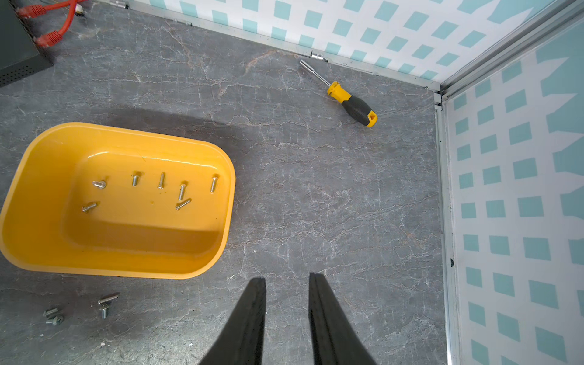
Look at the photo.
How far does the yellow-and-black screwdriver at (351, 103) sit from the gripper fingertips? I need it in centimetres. 37.1 centimetres.
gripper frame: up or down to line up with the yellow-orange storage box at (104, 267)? Down.
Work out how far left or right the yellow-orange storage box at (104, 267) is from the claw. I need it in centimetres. 21.9 centimetres left.
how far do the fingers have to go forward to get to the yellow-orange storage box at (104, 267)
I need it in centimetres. 10.7 centimetres.
